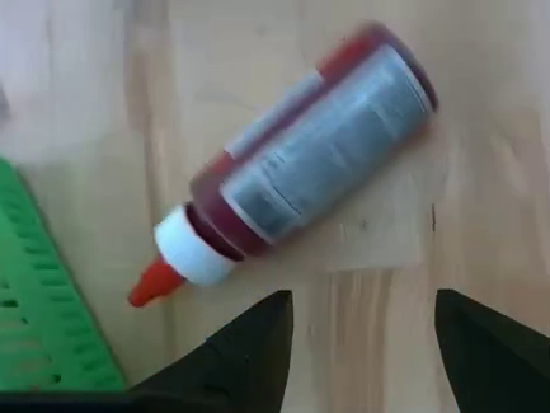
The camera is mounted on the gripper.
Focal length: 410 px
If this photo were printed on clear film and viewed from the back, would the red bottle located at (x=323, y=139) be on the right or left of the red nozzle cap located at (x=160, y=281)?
Left.

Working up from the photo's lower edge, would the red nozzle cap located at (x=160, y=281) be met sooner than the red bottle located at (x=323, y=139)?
Yes.

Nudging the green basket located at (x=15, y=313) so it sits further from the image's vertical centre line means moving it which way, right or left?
Left.

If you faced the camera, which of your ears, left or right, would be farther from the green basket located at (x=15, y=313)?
Left.

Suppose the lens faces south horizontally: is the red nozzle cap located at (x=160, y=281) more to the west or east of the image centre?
East.

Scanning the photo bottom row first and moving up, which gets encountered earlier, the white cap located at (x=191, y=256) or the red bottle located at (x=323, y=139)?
The white cap.

